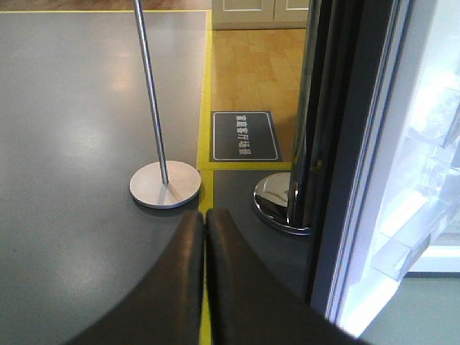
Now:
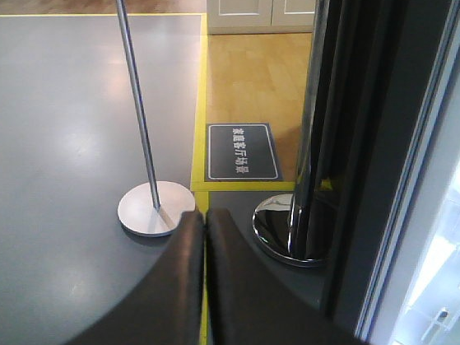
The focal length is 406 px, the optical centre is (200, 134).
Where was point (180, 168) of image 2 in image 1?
[187, 150]
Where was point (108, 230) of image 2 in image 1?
[121, 203]
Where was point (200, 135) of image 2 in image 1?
[205, 121]
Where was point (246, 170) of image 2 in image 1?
[248, 152]
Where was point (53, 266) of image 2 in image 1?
[71, 233]
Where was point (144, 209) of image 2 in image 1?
[154, 185]
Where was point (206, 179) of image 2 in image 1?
[211, 160]
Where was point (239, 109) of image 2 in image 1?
[242, 98]
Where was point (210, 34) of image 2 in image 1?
[214, 29]
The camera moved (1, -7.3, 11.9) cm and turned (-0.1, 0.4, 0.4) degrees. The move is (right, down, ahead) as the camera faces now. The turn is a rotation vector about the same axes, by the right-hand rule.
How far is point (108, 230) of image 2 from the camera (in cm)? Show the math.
In image 1: (121, 203)
Lens distortion: small
With the camera's turn undone = (121, 203) rotated by (0.1, -0.4, -0.4) degrees = (119, 203)
Shift in y = 203 - 230 = -27 px
Pixels from centre = 203 - 134 = 69 px
Depth = (focal length · move down - pixels from centre · move ahead) / shift = (406 · (-7.3) - 69 · 11.9) / (-27) = (-2963.8 - 821.1) / (-27) = -3784.9 / (-27) = 140.2 cm
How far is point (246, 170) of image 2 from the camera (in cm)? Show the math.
In image 1: (248, 152)
Lens distortion: small
With the camera's turn undone = (248, 152) rotated by (0.1, -0.4, -0.4) degrees = (245, 151)
Shift in y = 151 - 170 = -19 px
Pixels from centre = 151 - 134 = 17 px
Depth = (focal length · move down - pixels from centre · move ahead) / shift = (406 · (-7.3) - 17 · 11.9) / (-19) = (-2963.8 - 202.3) / (-19) = -3166.1 / (-19) = 166.6 cm
